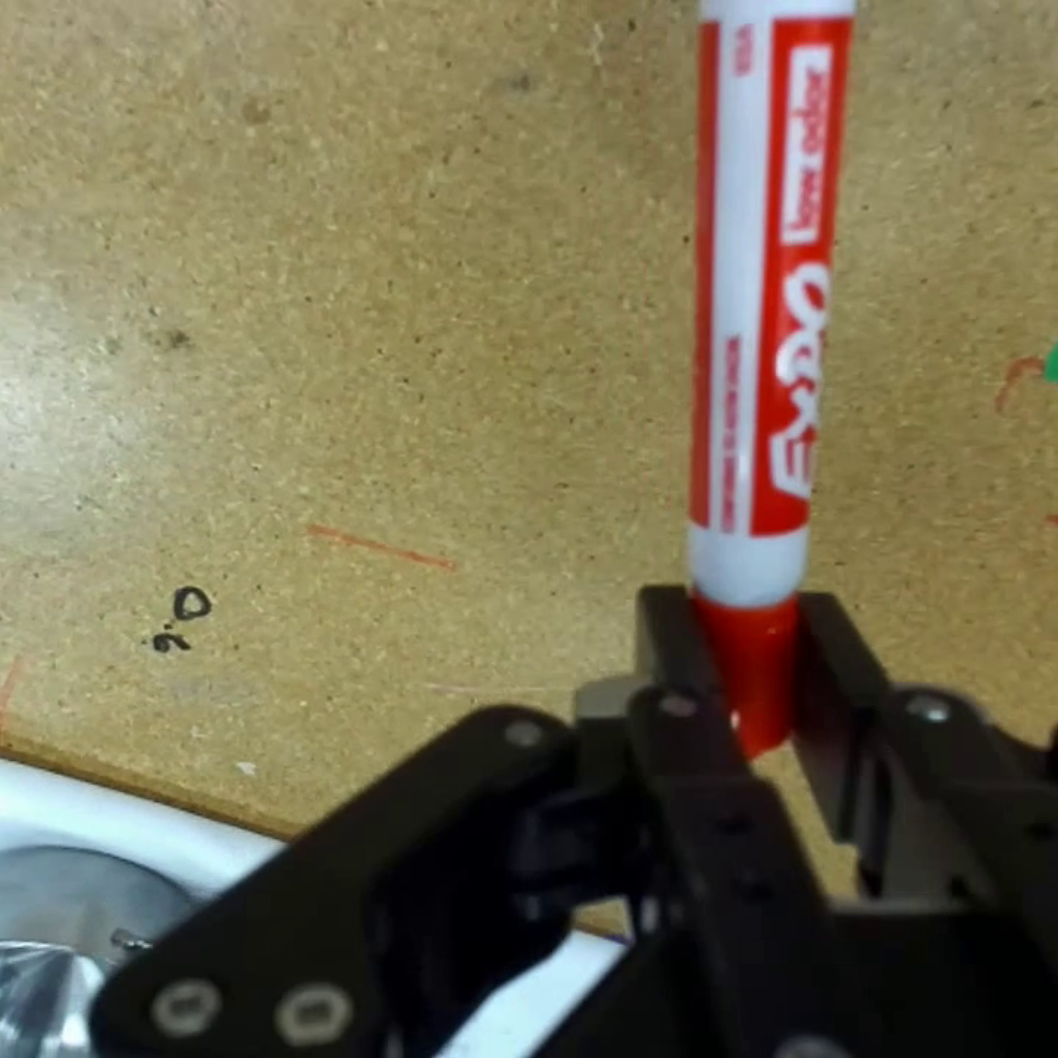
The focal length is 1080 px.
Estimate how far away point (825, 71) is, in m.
0.127
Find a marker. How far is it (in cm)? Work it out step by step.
Pixel: (766, 296)
Edge pixels: (695, 372), (821, 380)
Span in pixels = √((821 − 695)² + (380 − 372)²) = 126 px
True span ≈ 1.7 cm
Depth = focal length × true span / span in pixels = 1080 × 1.7 / 126 = 14.6 cm
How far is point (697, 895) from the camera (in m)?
0.088
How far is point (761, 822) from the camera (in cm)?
9.8
